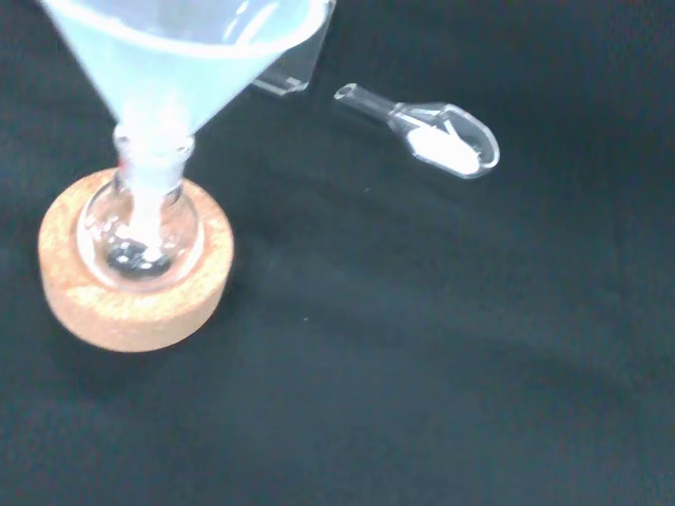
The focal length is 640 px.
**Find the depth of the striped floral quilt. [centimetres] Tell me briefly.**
This photo doesn't show any striped floral quilt.

